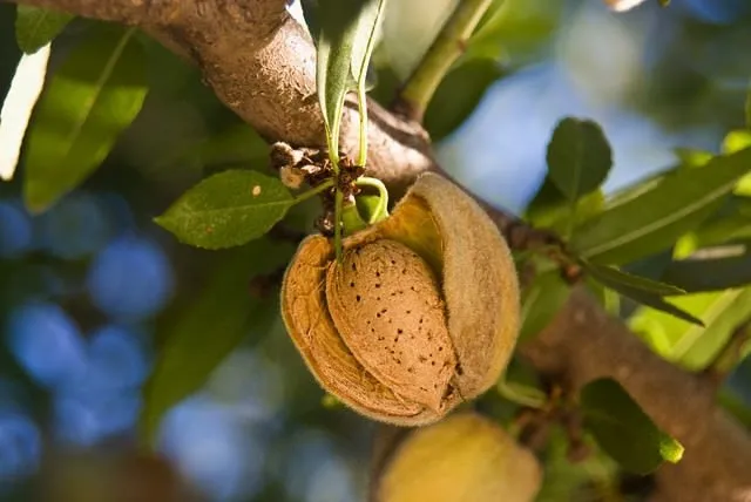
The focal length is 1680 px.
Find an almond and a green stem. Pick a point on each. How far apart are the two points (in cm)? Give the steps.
Almond: pixel (393, 319), depth ≈ 28.6 cm
Green stem: pixel (363, 122), depth ≈ 28.1 cm
Gap in the image plane ≈ 3.4 cm
Depth gap = 28.6 − 28.1 = 0.5 cm
Total distance = √(gap in the image plane² + depth gap²) = √(3.4² + 0.5²) = 3.4 cm
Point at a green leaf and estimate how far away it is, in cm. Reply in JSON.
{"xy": [210, 328], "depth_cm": 37.8}
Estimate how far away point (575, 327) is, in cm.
36.0
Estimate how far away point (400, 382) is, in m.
0.289
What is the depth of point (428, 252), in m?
0.298
